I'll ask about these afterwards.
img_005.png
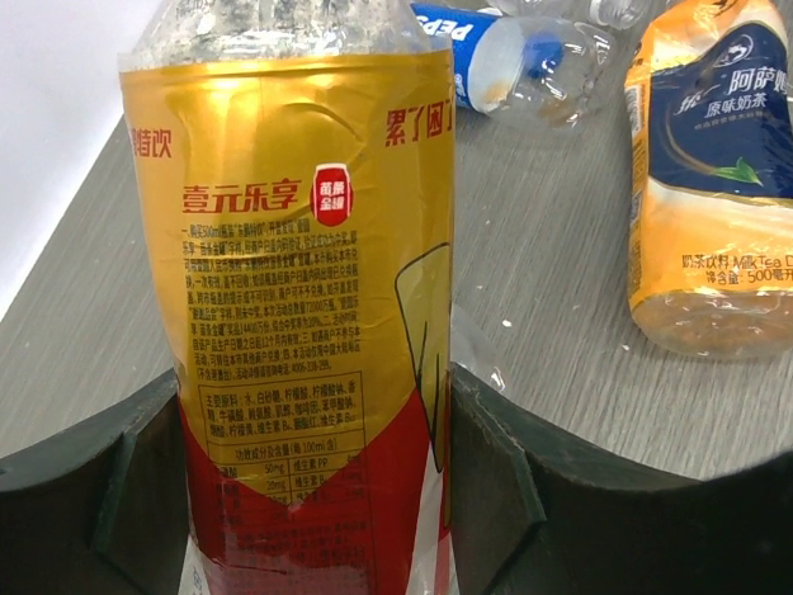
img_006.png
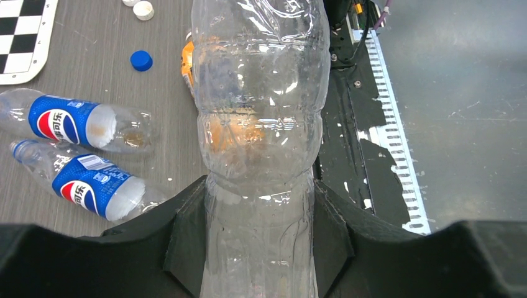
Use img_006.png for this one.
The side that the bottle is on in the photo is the left.
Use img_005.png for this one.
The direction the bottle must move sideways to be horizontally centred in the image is left.
